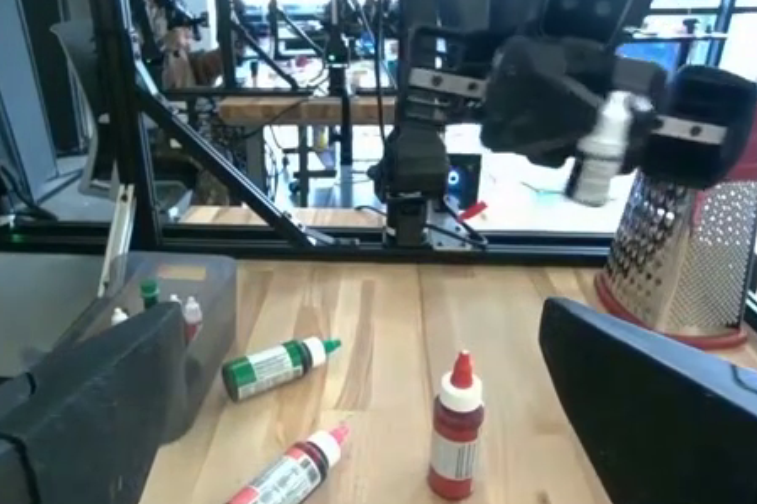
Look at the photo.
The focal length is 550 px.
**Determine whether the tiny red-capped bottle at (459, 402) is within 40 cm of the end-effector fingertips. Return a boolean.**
True

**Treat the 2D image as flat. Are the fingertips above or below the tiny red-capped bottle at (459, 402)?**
Above

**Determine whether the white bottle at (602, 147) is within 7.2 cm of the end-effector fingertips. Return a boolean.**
False

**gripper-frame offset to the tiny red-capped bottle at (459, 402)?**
8.0 cm to the right, 17.8 cm down, 20.8 cm forward

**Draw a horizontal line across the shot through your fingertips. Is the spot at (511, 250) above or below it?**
Above

